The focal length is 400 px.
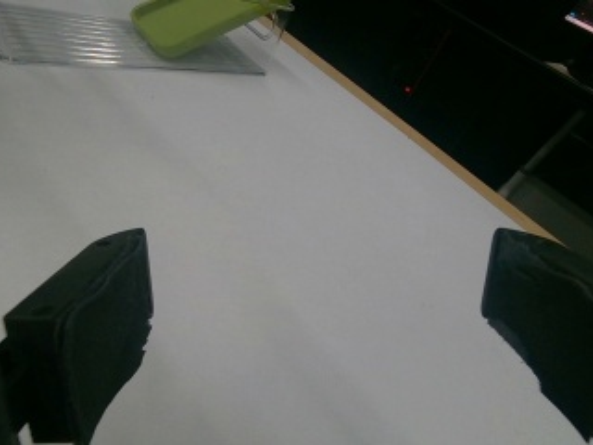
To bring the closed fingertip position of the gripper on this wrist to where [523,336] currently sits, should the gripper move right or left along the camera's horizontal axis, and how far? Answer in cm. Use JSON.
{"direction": "right", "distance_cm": 4.2}

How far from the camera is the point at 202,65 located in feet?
1.267

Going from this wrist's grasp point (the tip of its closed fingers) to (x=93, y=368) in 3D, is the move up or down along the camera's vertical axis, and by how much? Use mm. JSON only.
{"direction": "down", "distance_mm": 18}

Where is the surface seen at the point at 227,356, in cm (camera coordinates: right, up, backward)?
(-3.1, -6.0, -17.9)

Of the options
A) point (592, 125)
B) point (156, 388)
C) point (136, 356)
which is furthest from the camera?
point (592, 125)

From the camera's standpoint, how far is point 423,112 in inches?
73.93

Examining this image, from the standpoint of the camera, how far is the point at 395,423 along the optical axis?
0.626ft

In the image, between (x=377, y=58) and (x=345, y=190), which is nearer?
(x=345, y=190)

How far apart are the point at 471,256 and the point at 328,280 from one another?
155mm

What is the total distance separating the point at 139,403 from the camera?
0.492ft

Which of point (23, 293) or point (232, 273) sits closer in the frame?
point (23, 293)

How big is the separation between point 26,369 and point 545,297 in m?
0.091

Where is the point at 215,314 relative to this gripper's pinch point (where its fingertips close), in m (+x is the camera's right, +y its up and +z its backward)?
(-0.043, -0.038, -0.080)

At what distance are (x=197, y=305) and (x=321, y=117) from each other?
0.909 feet

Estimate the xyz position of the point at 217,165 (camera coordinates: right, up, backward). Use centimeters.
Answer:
(-5.5, 4.0, -28.1)

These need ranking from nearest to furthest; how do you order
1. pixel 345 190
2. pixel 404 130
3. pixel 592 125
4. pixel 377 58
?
pixel 345 190 → pixel 404 130 → pixel 592 125 → pixel 377 58

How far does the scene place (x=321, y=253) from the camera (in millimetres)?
259

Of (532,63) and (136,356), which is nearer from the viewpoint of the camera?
(136,356)

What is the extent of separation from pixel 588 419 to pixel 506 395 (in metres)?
0.192

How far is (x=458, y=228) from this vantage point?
36.3 centimetres

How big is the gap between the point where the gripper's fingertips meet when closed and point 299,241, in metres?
0.145

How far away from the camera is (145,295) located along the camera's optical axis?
88 millimetres

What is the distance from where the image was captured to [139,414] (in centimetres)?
14.7

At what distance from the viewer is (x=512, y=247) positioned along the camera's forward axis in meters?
0.087

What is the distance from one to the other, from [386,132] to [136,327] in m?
0.419

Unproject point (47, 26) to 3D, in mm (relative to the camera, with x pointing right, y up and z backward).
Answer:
(-204, 160, -319)

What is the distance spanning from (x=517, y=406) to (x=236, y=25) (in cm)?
37.7
